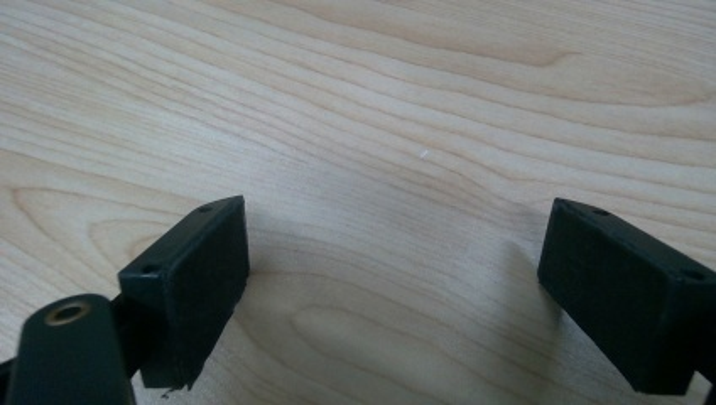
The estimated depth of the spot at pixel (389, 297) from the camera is 3.9 inches.
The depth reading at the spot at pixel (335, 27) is 5.9 inches.
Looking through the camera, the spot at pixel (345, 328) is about 3.7 inches away.
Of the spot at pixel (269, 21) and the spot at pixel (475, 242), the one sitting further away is the spot at pixel (269, 21).
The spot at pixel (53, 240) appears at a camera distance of 4.2 inches.
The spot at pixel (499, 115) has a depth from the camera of 5.1 inches.
